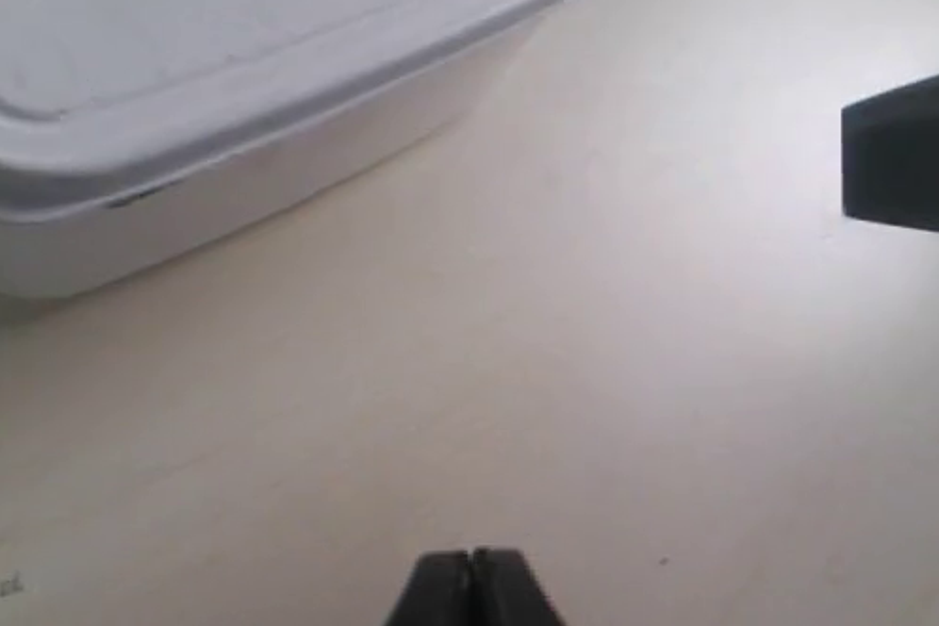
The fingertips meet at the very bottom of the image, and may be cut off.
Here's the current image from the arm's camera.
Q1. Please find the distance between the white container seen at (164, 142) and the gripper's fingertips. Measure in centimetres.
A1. 9.7 centimetres

